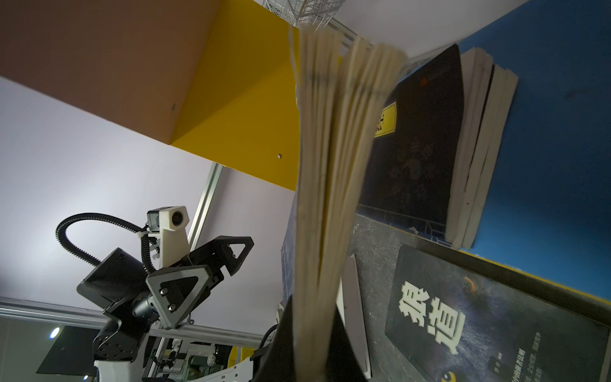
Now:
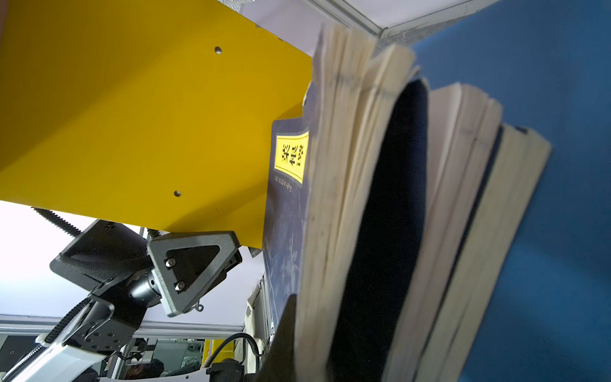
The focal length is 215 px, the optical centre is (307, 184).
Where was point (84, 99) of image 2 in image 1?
[235, 91]
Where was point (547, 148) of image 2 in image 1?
[516, 78]
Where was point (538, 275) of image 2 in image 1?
[520, 127]
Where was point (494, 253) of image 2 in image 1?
[499, 123]
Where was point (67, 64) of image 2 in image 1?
[229, 71]
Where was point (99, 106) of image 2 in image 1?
[242, 95]
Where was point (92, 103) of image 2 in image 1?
[238, 93]
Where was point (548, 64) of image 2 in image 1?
[514, 44]
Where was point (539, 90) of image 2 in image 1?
[512, 56]
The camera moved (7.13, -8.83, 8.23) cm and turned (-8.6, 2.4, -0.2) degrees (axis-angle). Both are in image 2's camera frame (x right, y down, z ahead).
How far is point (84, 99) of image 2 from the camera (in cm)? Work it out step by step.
Same point in image 1: (235, 91)
Lens distortion: small
Corrected for the turn = (235, 91) rotated by (8.6, -2.4, 0.2) degrees = (219, 47)
Shift in x = 219 - 84 = 135 px
Pixels from centre = 219 - 307 = -88 px
Depth = (focal length · move right - pixels from centre · move ahead) / shift = (215 · 7.13 - (-88) · 8.23) / 135 = (1532.95 - (-724.24)) / 135 = 2257.19 / 135 = 16.7 cm
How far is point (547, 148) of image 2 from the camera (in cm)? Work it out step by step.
Same point in image 1: (516, 78)
Lens distortion: small
Corrected for the turn = (516, 78) rotated by (8.6, -2.4, 0.2) degrees = (517, 41)
Shift in y = 41 - 148 = -107 px
Pixels from centre = 41 - 184 = -143 px
Depth = (focal length · move down - pixels from centre · move ahead) / shift = (215 · (-8.83) - (-143) · 8.23) / (-107) = (-1898.45 - (-1176.89)) / (-107) = -721.56 / (-107) = 6.7 cm
